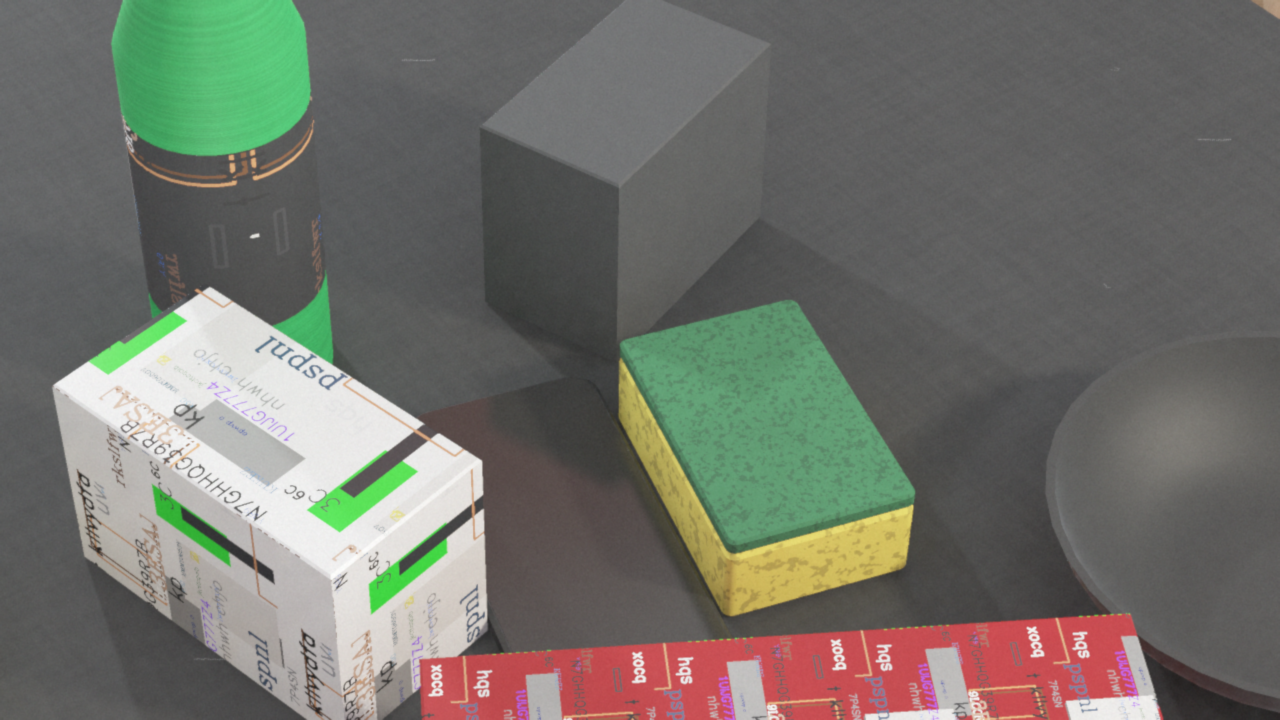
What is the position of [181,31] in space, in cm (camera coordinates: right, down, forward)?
(-13.8, -9.9, 78.1)

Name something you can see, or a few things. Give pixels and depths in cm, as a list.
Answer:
- phone [573, 526]: 83.9 cm
- sponge [763, 456]: 82.5 cm

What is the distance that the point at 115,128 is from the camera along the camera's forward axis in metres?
1.00

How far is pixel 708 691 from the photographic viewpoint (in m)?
0.72

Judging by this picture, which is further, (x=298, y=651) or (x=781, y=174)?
(x=781, y=174)

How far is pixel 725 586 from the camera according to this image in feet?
2.67

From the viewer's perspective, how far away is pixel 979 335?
0.92 metres

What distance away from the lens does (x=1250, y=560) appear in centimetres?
83.9

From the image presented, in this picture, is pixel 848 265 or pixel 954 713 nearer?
pixel 954 713

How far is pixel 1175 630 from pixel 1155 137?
25.7 centimetres

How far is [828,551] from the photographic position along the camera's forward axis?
0.82 m

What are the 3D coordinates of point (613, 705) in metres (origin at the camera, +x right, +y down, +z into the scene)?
(-0.007, 0.095, 0.712)

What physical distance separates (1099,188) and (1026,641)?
0.30m

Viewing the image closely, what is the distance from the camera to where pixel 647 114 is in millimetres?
880

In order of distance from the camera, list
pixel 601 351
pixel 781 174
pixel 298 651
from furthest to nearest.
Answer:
pixel 781 174 > pixel 601 351 > pixel 298 651

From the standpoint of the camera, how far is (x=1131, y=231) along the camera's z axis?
964mm

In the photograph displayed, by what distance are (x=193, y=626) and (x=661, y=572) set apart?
0.485 feet

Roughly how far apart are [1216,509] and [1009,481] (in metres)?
0.07
